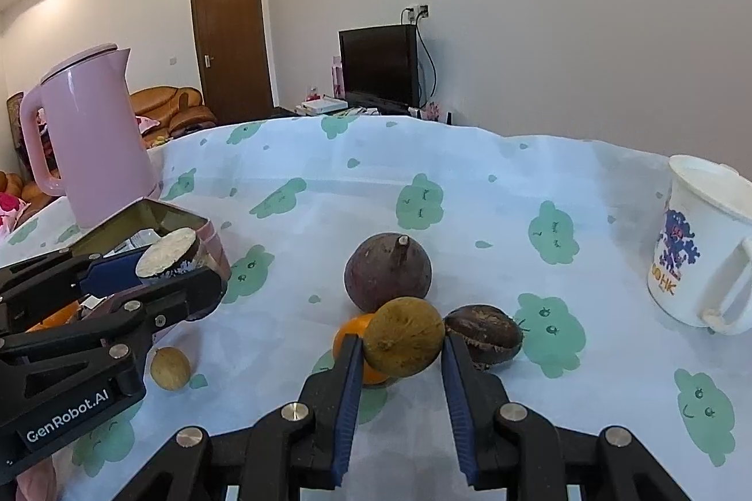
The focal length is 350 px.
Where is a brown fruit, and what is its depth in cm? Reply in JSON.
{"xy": [403, 338], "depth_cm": 11.0}
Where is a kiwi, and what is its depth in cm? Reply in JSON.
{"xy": [170, 369], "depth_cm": 15.5}
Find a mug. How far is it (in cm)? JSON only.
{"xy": [684, 287], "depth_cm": 17.7}
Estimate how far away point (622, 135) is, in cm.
97.5
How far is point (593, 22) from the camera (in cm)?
86.9
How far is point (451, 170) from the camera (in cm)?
32.3
